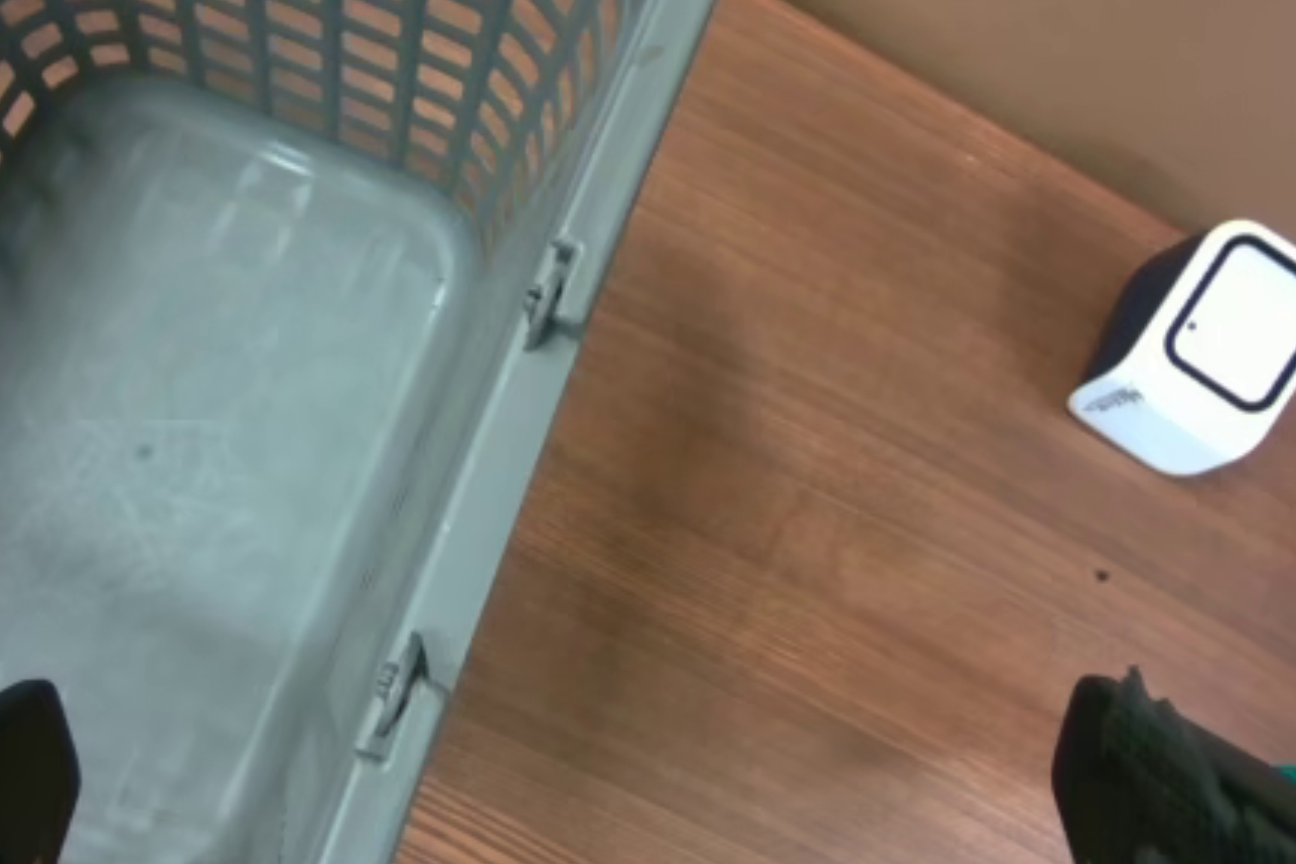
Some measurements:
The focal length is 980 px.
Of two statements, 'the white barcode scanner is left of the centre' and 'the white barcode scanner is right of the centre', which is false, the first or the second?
The first.
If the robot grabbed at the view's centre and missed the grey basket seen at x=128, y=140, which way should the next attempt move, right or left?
Left.
